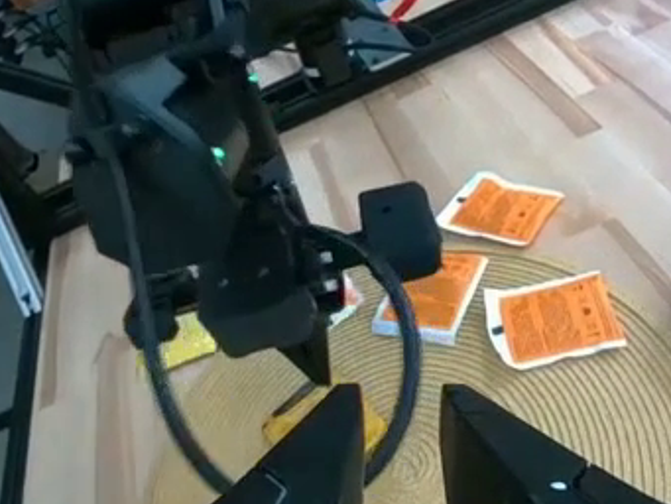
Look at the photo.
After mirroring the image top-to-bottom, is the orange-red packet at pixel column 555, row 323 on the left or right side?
right
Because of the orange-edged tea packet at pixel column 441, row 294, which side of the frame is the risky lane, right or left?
right
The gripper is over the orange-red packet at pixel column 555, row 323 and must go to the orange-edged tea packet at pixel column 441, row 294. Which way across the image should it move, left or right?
left
